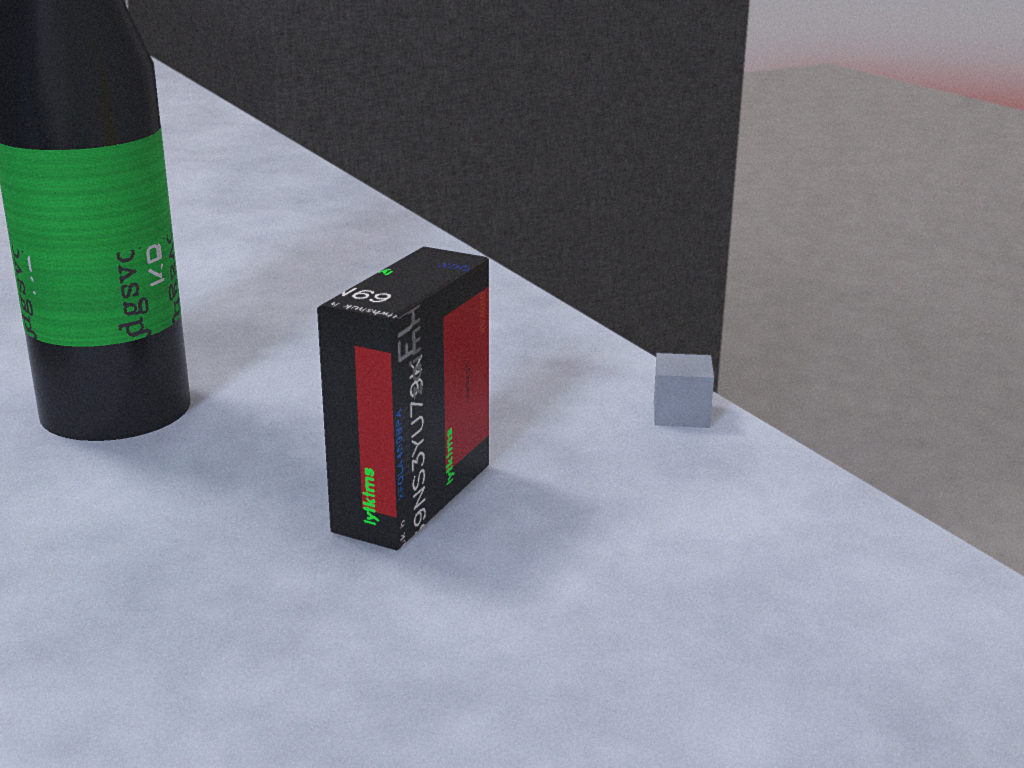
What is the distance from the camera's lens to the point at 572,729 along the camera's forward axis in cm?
34.2

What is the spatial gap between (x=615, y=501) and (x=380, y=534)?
8.7cm

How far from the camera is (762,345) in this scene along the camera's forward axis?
9.531ft

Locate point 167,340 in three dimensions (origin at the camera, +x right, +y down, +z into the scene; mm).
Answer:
(-135, -17, 496)

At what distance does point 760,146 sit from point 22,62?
436.1 centimetres

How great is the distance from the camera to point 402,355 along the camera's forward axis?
0.399 m

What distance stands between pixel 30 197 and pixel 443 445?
174mm

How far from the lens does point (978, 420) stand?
2559mm

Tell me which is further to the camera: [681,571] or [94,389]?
[94,389]

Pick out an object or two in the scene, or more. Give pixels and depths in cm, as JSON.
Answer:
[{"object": "box", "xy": [405, 393], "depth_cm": 40.6}]

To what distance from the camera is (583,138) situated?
4.822 ft

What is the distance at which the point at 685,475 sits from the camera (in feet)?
1.549

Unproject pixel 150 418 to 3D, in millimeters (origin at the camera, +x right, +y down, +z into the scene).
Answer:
(-142, 14, 499)

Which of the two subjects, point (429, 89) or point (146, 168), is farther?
point (429, 89)

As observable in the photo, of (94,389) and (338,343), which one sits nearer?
(338,343)

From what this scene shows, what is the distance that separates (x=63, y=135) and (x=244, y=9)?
0.908m

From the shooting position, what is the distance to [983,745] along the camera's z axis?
33.8 centimetres

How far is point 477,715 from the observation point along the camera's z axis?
347 mm
